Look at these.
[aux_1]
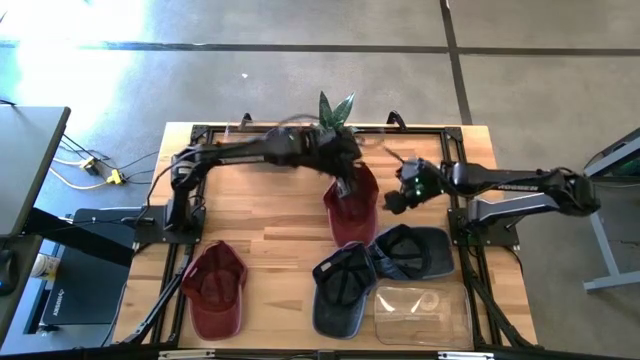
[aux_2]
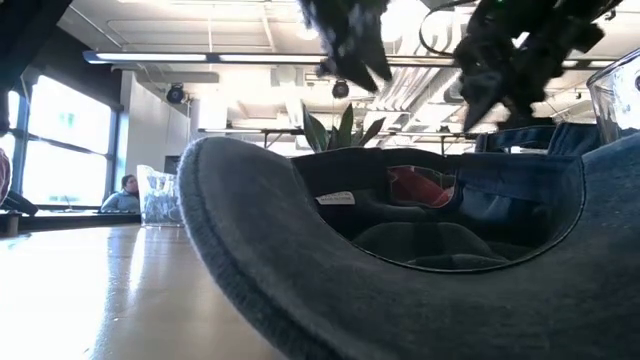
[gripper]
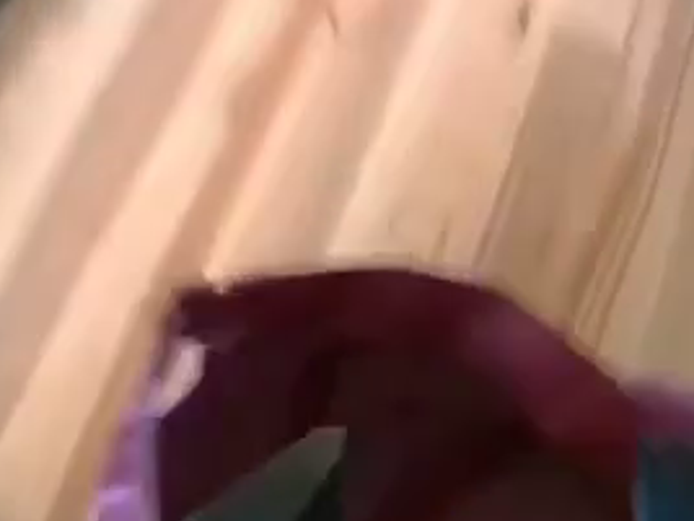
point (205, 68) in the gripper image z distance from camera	0.387 metres
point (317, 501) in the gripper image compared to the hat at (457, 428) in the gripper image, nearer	point (317, 501) in the gripper image
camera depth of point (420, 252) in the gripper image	0.344 metres
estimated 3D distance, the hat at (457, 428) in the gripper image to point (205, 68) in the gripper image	0.198 metres
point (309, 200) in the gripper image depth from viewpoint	0.357 metres
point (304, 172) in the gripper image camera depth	0.362 metres
